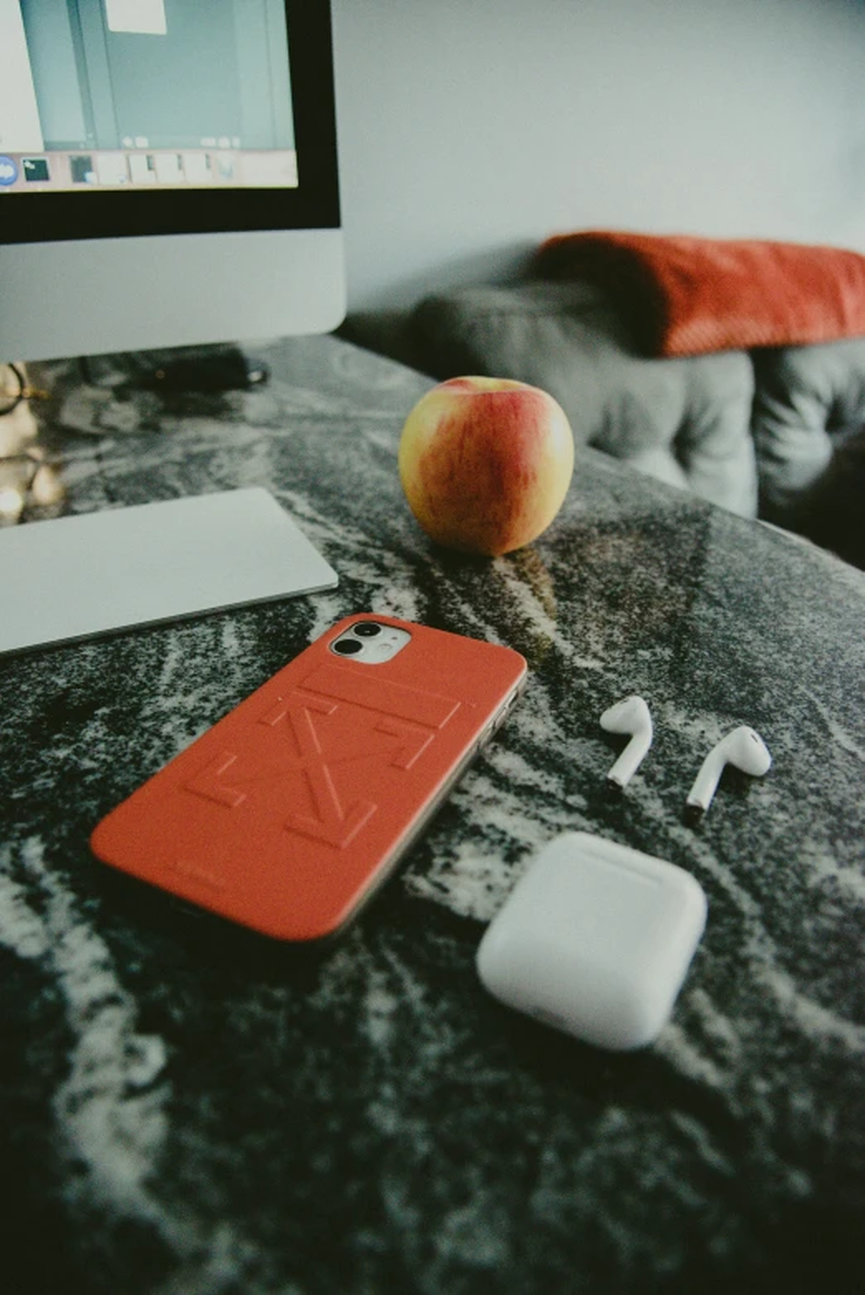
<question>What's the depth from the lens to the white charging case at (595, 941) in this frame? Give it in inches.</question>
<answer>8.9</answer>
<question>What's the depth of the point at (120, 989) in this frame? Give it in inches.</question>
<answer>9.3</answer>
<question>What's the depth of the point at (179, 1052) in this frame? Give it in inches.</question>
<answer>8.8</answer>
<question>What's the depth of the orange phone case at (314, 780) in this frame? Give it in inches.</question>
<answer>10.9</answer>
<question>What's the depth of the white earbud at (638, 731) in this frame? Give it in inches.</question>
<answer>12.5</answer>
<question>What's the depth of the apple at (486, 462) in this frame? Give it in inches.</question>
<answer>15.7</answer>
